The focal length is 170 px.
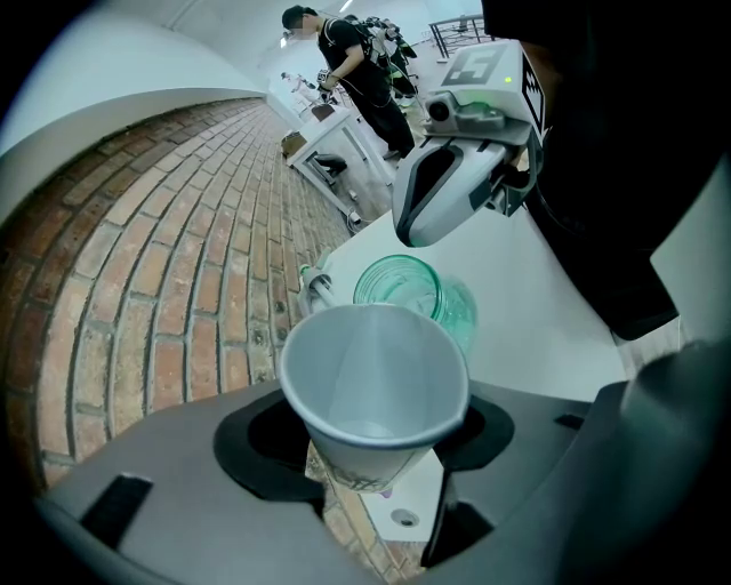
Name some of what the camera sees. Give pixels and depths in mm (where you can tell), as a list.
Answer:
- container [414,294]
- cup [376,383]: 95 mm

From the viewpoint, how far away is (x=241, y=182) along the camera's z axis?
1.682ft

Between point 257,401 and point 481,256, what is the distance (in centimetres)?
38.1

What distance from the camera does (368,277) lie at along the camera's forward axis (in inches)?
5.11

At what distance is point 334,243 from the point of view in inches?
39.46

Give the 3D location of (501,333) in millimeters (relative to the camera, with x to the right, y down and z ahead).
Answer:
(236, 72, 247)

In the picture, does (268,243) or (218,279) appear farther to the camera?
(268,243)

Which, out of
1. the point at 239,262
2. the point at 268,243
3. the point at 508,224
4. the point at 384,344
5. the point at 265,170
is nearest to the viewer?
the point at 384,344

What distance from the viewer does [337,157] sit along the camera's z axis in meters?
1.900

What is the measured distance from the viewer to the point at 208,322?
24.5cm

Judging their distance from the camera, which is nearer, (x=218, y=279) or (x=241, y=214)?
(x=218, y=279)

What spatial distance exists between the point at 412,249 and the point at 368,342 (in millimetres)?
318

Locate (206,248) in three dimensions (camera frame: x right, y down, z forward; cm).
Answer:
(-35.8, -9.6, 30.0)

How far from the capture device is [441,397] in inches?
2.96

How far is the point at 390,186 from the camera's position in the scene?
1484 millimetres

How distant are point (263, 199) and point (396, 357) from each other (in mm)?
772

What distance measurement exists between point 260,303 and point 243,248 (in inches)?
6.57

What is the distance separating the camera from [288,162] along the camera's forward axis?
104.7 centimetres
